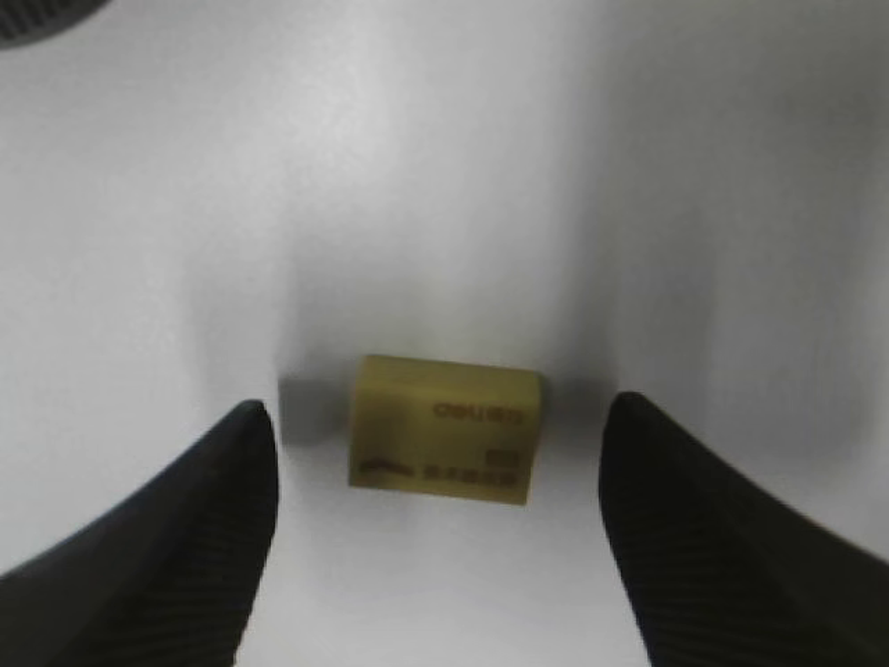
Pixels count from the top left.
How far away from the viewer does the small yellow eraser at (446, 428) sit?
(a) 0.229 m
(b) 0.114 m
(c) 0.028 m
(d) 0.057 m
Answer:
b
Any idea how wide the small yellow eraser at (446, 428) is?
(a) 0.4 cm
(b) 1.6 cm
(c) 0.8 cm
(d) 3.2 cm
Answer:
d
